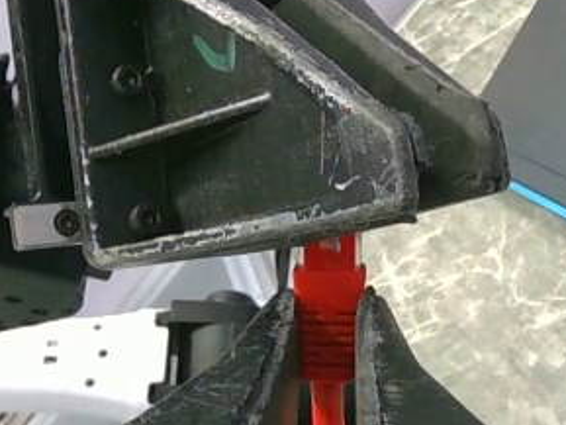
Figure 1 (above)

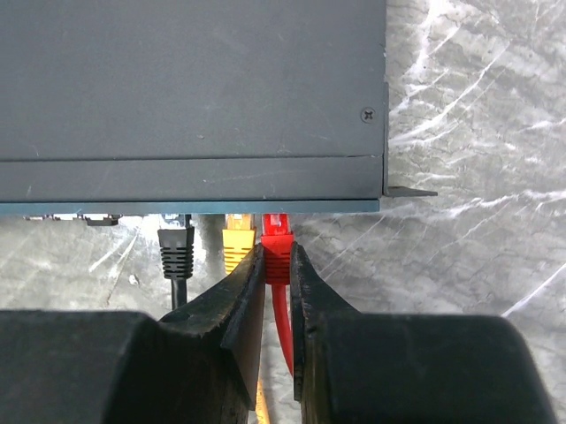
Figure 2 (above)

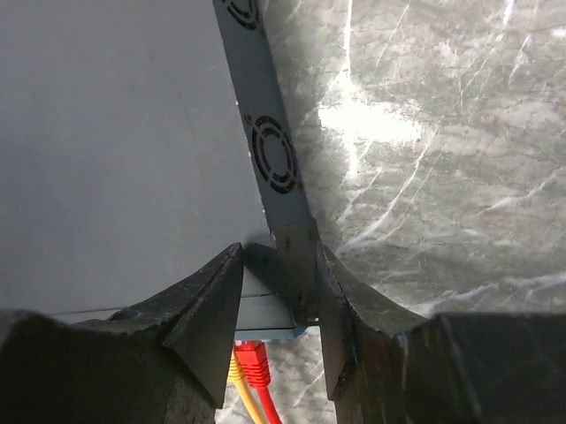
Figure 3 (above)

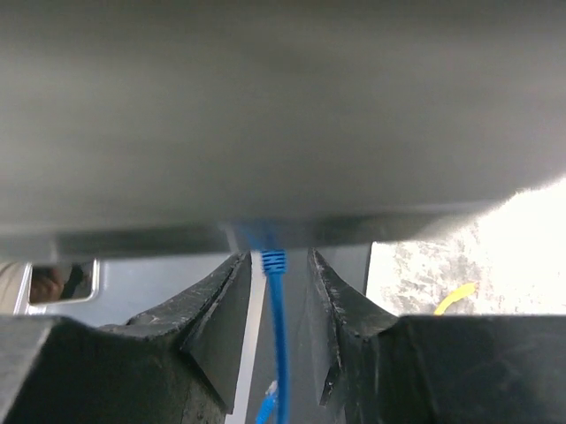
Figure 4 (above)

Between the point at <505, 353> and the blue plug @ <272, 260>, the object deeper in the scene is the blue plug @ <272, 260>.
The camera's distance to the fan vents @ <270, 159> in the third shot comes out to 6.2 inches.
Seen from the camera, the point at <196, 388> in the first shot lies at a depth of 3.9 inches.
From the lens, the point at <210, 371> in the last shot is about 3.1 inches away.
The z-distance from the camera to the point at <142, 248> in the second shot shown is 7.0 inches.
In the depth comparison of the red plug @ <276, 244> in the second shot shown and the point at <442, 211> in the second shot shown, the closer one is the red plug @ <276, 244> in the second shot shown.
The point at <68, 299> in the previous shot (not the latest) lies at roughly 9.0 inches from the camera.
